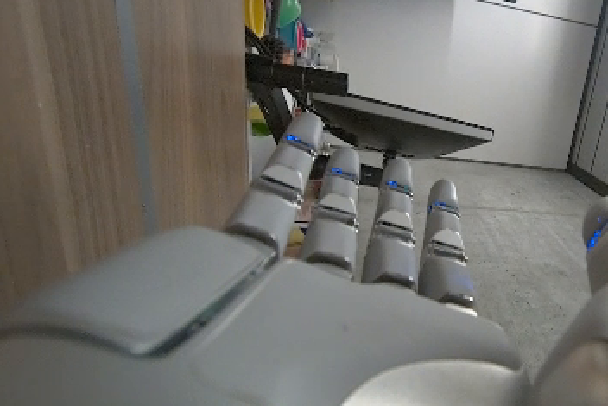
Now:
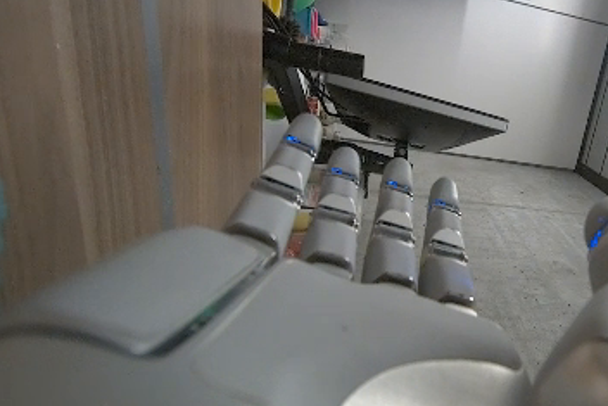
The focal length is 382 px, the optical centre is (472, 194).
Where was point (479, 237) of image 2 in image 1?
[470, 242]
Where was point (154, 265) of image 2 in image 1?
on the gripper
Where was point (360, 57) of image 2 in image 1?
[343, 76]
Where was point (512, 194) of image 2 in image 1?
[503, 196]
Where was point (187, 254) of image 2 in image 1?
on the gripper
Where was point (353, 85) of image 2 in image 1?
[338, 101]
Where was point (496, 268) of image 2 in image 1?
[488, 273]
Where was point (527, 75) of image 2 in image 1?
[515, 77]
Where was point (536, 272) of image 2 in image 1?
[527, 275]
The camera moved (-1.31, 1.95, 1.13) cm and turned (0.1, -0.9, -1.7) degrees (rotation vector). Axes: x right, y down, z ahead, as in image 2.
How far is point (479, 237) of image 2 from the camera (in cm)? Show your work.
Same point in image 1: (470, 242)
Lens distortion: small
Without the rotation = (470, 242) rotated by (-0.1, 0.9, 1.7) degrees = (475, 243)
Disparity in y = 243 - 237 = 6 px, too small to triangulate
Depth by eye: about 143.5 cm
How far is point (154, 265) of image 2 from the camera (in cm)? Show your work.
Same point in image 1: it moves with the camera, so can't triangulate
Depth by eye: about 6.2 cm
